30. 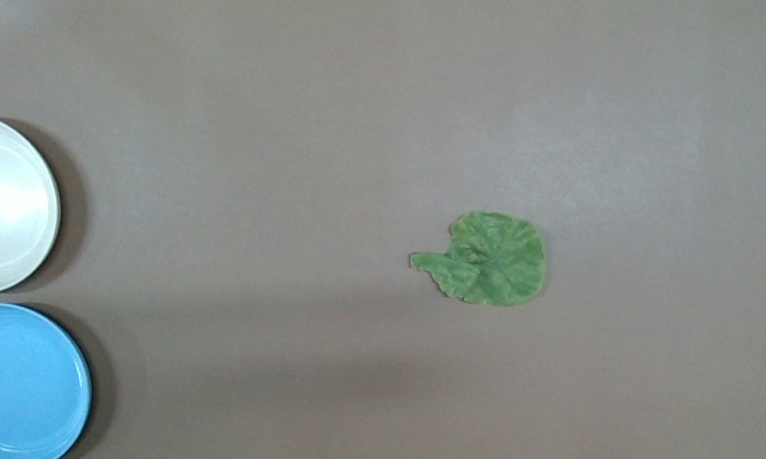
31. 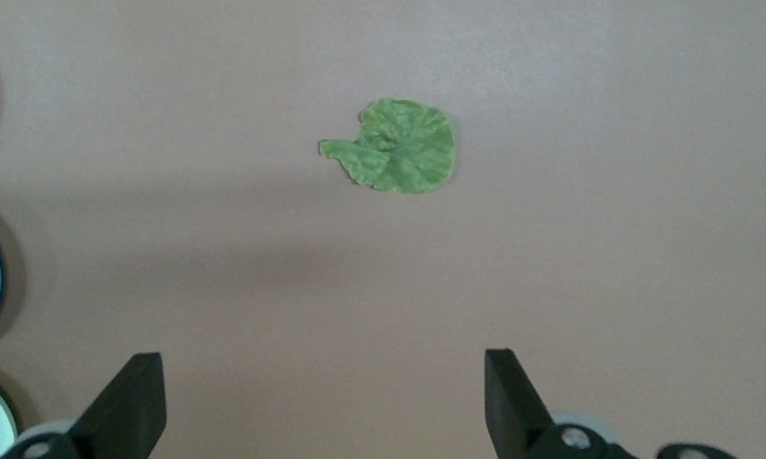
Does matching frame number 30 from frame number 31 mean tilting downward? No.
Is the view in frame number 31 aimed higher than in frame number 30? No.
